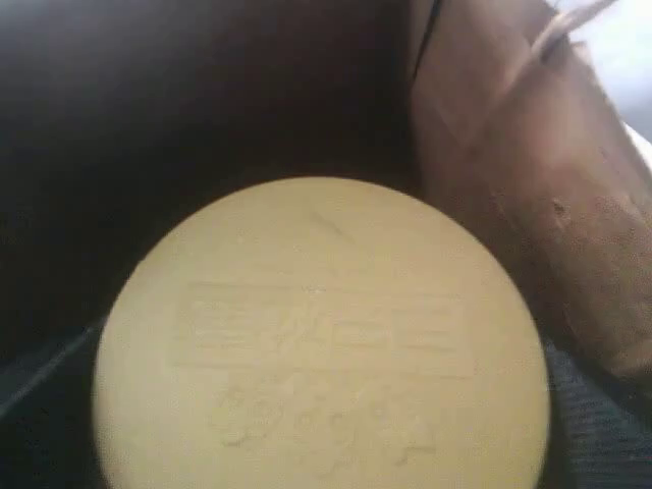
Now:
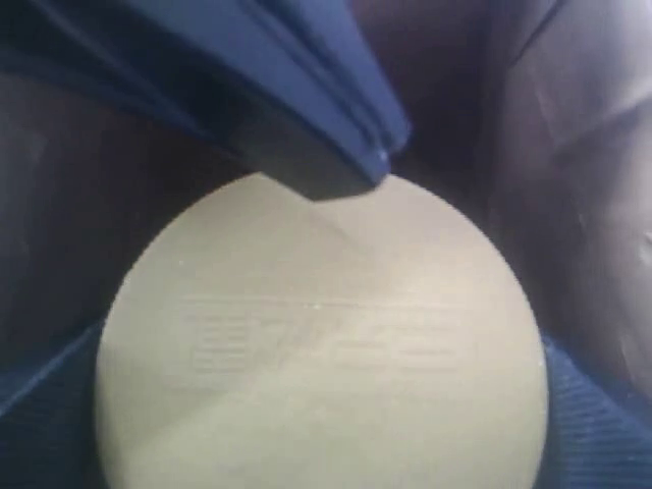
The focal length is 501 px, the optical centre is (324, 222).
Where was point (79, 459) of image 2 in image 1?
on the gripper
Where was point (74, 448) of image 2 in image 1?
on the gripper
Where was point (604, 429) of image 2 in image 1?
on the gripper
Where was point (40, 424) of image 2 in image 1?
on the gripper
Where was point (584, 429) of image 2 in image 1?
on the gripper
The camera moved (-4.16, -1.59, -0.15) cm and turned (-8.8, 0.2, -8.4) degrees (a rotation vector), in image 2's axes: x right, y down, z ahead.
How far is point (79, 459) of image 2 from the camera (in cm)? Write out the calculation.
In image 1: it moves with the camera, so can't triangulate
Depth ~ 6.7 cm
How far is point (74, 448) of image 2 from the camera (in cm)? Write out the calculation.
In image 1: it moves with the camera, so can't triangulate
Depth ~ 6.7 cm
